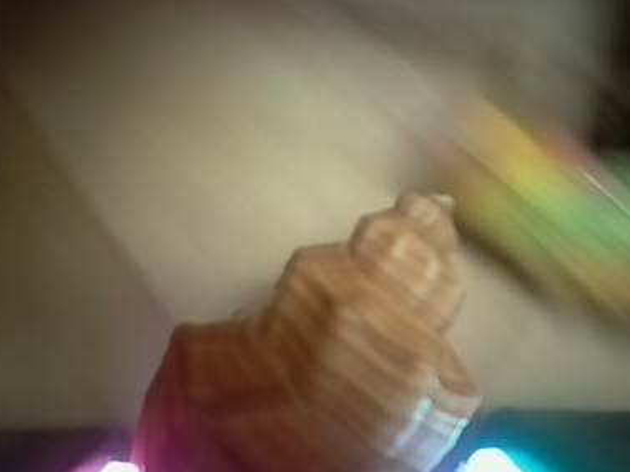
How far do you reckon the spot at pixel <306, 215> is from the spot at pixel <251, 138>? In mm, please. 13
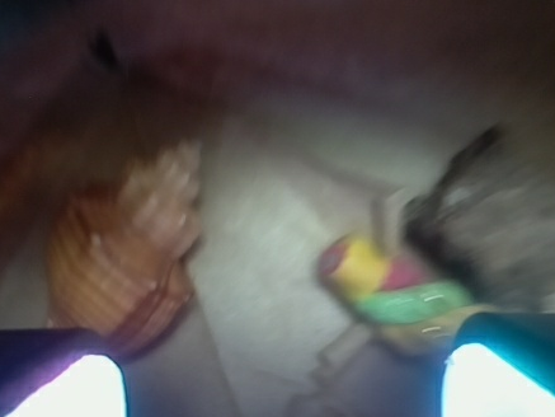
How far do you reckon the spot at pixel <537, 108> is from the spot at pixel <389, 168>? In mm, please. 39
